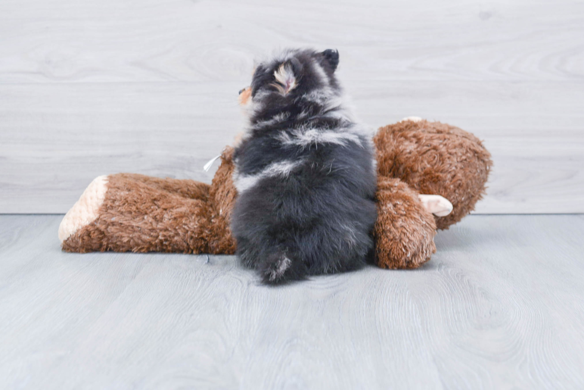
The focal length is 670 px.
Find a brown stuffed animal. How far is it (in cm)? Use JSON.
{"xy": [214, 202], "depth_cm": 70.3}
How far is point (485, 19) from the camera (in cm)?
86.7
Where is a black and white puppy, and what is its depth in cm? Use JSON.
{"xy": [303, 173], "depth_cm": 61.8}
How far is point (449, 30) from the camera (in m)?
0.868
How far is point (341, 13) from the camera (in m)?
0.865
